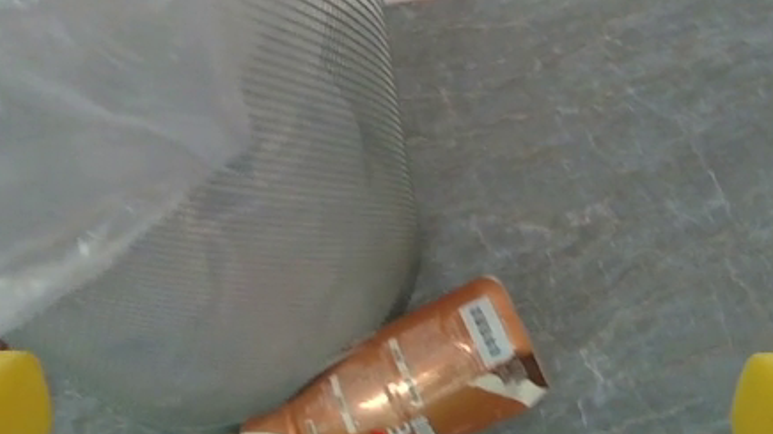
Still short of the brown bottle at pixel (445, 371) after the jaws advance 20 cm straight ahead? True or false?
false
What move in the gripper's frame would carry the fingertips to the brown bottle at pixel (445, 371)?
Shift 2.4 cm to the right, 14.6 cm down and 14.6 cm forward.
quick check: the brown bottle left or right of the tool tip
Confirmed: right.
